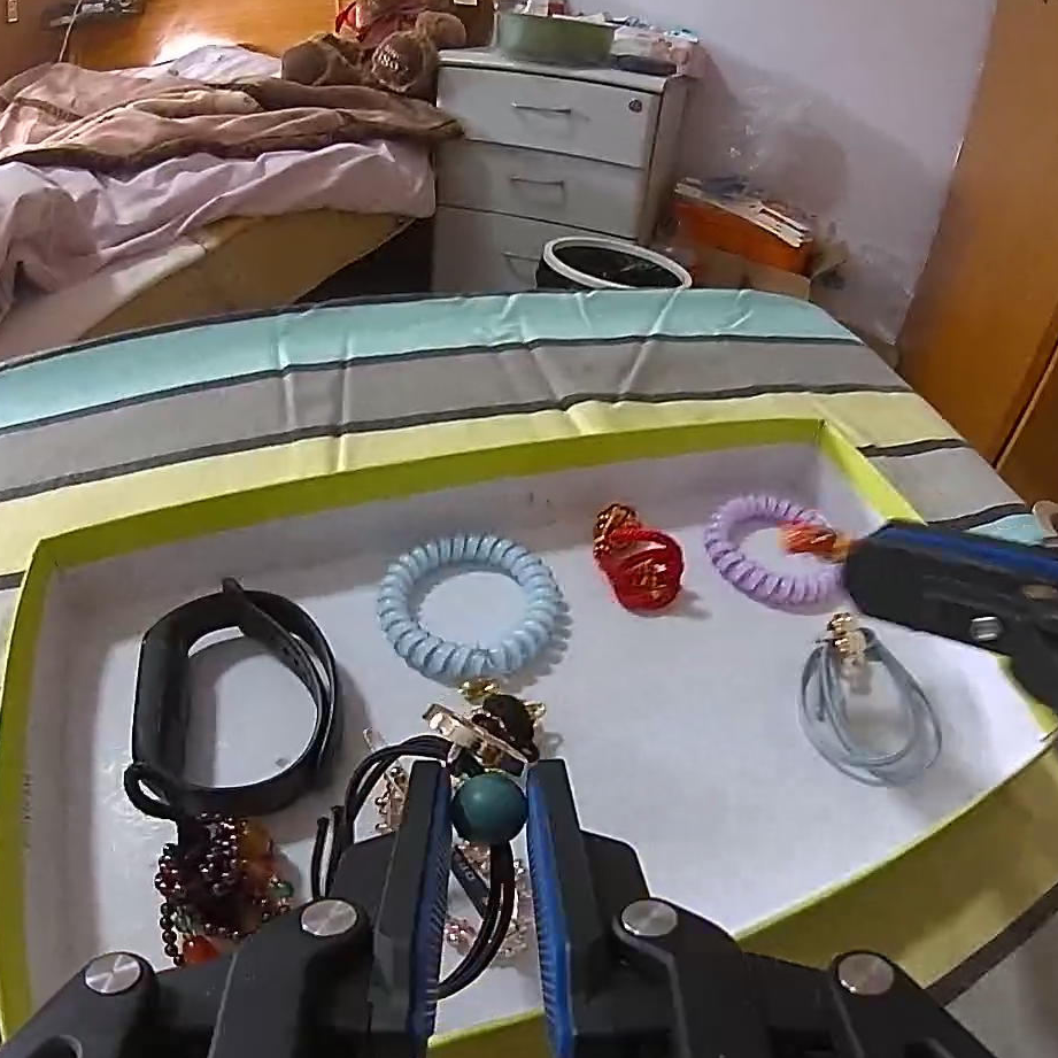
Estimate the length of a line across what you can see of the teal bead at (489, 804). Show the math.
Physical size ≈ 1.3 cm
Edges: (482, 844), (496, 772)
Size in the image = √((496 − 482)² + (844 − 772)²) = 73 px
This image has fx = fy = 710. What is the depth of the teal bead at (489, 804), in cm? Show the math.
Depth = focal length × physical size ÷ size in the image = 710 × 1.3 ÷ 73 = 12.6 cm
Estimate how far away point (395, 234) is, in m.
1.120
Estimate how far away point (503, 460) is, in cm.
21.7
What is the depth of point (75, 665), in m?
0.180
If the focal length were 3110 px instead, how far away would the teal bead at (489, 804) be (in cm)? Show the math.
Depth = focal length × physical size ÷ size in the image = 3110 × 1.3 ÷ 73 = 55.4 cm
